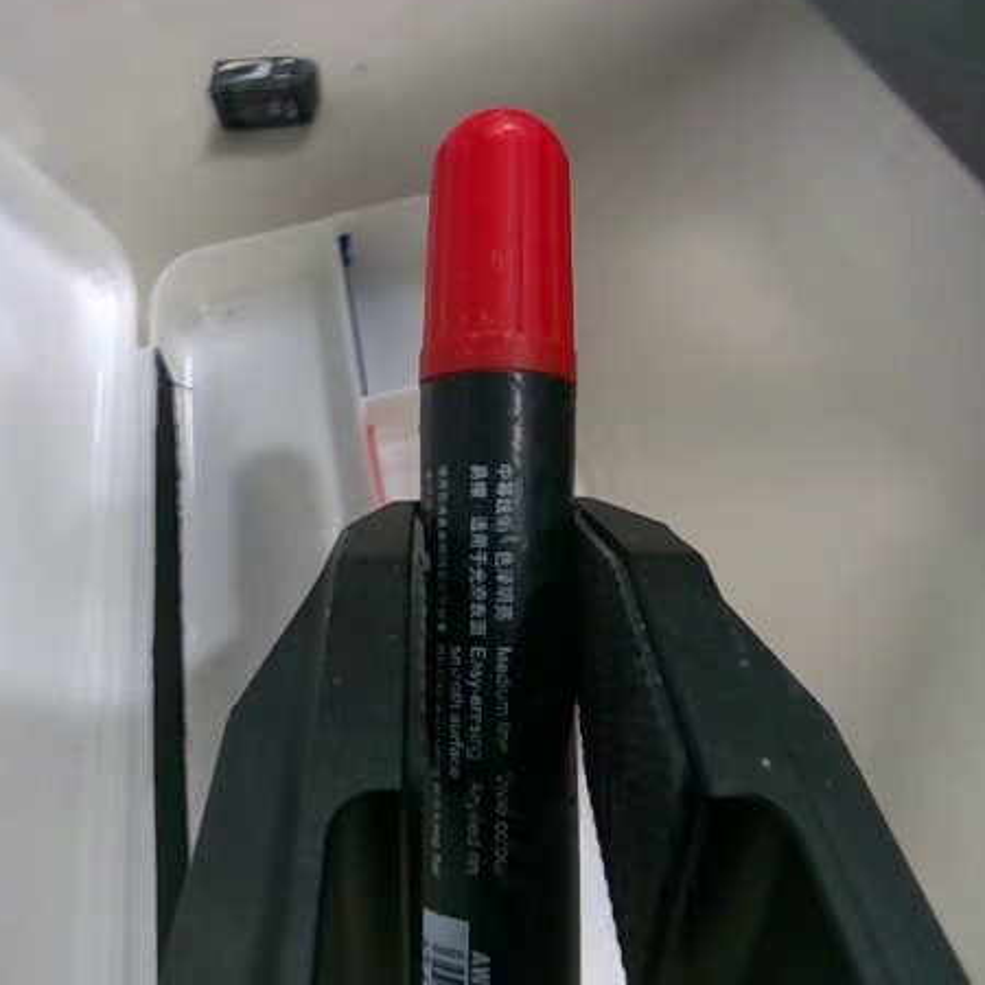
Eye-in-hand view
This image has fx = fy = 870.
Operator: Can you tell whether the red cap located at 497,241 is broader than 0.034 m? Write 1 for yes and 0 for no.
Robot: 0
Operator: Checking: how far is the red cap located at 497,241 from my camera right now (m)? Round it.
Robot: 0.10 m
